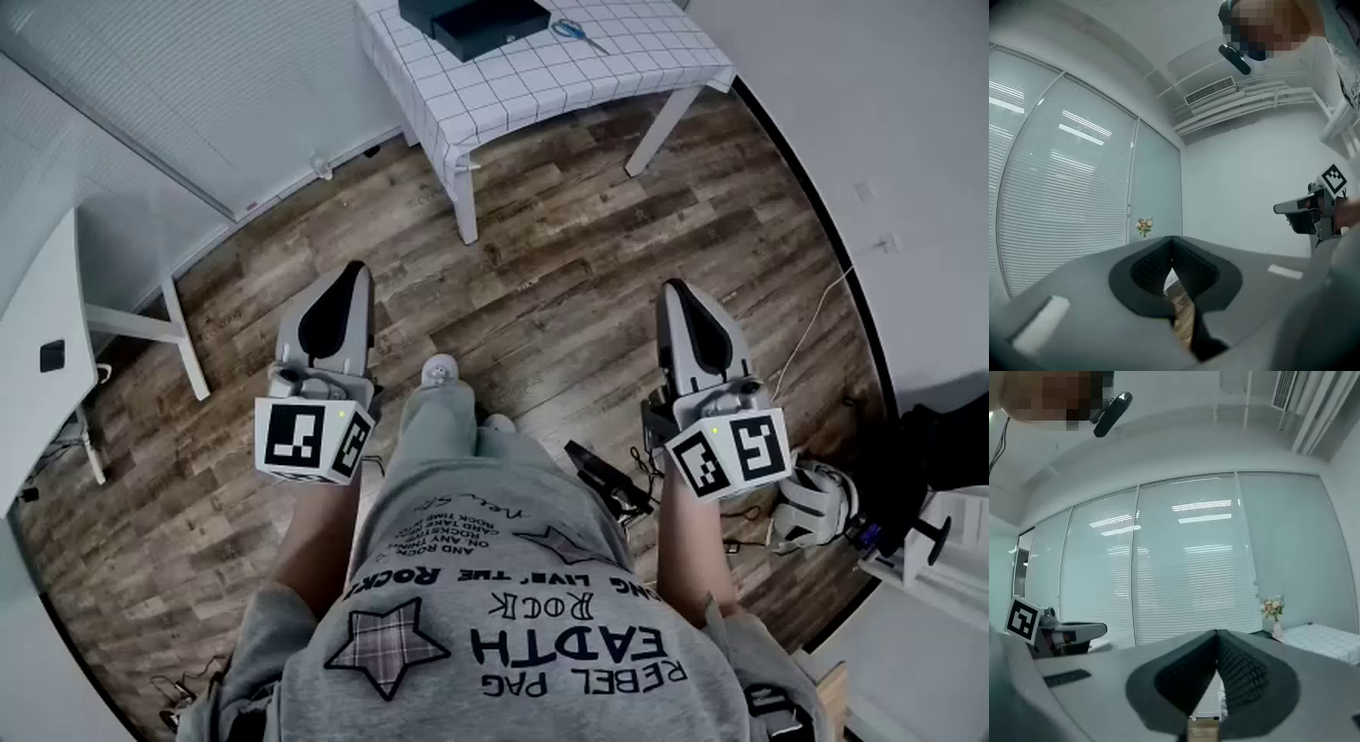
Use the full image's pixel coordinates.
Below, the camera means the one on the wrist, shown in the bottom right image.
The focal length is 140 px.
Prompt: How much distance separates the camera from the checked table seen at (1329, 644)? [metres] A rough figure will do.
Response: 0.39 meters

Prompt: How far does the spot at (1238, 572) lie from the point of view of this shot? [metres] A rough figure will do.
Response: 1.11 meters

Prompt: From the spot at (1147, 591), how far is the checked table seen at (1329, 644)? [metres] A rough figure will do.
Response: 1.38 meters

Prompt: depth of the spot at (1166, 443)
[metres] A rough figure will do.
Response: 1.75 meters

